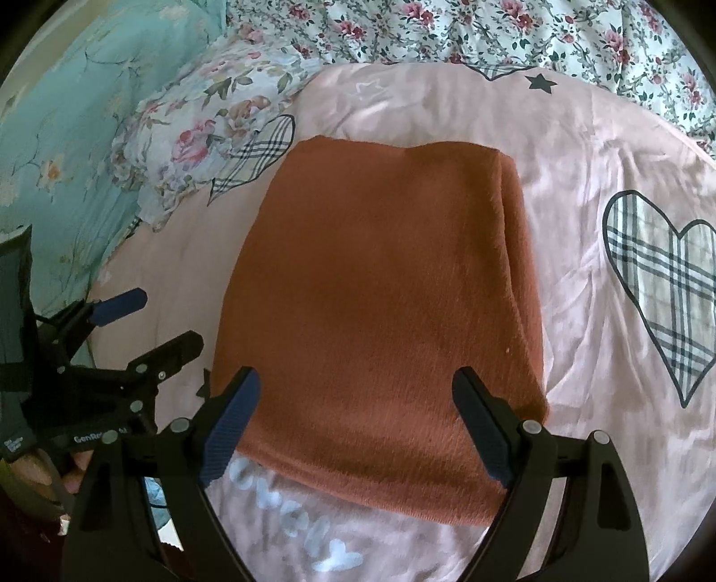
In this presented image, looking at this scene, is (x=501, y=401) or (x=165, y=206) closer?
(x=501, y=401)

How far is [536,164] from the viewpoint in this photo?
206 mm

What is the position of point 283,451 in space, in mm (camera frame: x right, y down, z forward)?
(-48, 102, 157)

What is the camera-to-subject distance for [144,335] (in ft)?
1.036

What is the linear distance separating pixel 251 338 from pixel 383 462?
0.123m

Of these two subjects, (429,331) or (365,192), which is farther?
(365,192)

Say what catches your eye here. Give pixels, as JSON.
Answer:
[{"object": "teal quilt", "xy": [58, 134]}]

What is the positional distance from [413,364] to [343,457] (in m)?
0.070

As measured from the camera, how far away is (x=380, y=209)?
0.672 feet

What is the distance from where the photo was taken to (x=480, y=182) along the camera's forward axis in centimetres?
17.8

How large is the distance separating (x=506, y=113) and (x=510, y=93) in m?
0.044

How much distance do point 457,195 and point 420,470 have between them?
0.185 m

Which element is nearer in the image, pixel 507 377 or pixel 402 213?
pixel 507 377

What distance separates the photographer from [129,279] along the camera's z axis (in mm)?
375

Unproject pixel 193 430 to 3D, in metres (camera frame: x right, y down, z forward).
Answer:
(-0.048, 0.040, 0.065)

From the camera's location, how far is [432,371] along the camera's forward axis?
0.481 feet

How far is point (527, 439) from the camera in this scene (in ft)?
0.204

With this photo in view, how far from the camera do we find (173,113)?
0.353m
